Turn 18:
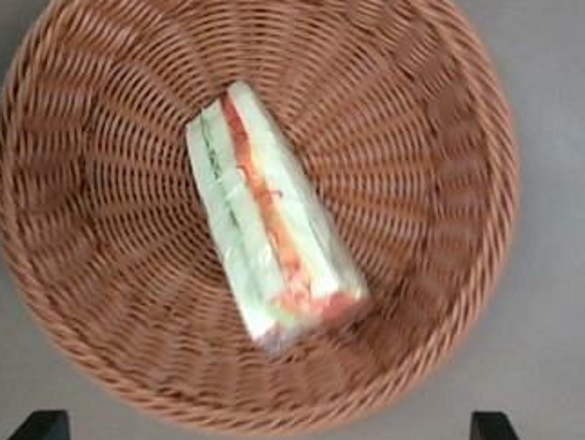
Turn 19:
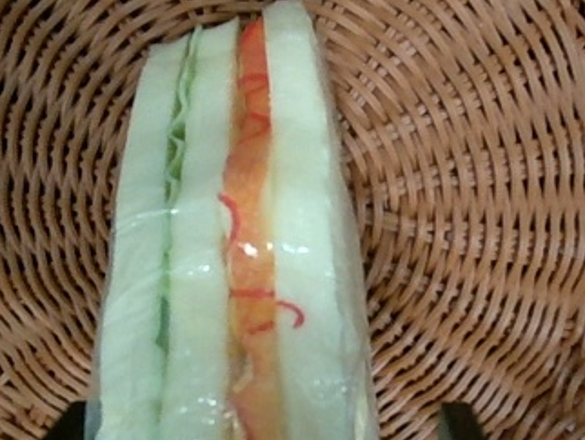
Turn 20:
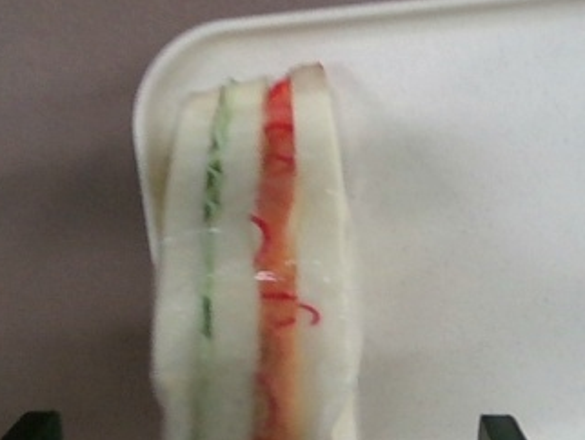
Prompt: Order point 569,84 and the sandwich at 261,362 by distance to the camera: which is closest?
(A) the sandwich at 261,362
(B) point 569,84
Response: (A) the sandwich at 261,362

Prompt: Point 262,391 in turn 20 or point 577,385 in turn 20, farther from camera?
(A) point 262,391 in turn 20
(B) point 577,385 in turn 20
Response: (B) point 577,385 in turn 20

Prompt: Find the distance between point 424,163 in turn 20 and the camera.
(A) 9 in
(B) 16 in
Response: (A) 9 in

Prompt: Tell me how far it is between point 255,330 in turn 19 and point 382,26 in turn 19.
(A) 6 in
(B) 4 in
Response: (B) 4 in

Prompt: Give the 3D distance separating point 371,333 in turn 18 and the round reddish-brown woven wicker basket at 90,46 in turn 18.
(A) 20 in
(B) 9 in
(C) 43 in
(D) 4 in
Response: (B) 9 in

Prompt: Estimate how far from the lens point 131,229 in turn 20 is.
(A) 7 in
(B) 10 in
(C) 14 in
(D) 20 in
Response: (B) 10 in

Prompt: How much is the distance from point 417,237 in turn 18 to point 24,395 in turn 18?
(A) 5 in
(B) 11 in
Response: (B) 11 in

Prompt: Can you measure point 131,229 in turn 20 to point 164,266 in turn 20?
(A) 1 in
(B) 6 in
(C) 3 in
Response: (C) 3 in

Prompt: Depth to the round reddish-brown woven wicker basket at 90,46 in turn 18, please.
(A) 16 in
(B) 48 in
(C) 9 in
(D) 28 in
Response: (A) 16 in

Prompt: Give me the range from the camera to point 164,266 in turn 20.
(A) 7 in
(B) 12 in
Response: (A) 7 in

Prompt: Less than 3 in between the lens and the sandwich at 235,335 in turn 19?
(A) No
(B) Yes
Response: (A) No

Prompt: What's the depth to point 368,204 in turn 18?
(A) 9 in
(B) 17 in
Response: (B) 17 in

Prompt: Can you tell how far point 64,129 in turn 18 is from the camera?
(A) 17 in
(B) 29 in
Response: (A) 17 in

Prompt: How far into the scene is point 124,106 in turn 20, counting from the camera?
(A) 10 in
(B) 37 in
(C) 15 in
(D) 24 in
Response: (A) 10 in

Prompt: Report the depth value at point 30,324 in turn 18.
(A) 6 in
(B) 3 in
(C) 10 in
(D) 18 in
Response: (D) 18 in

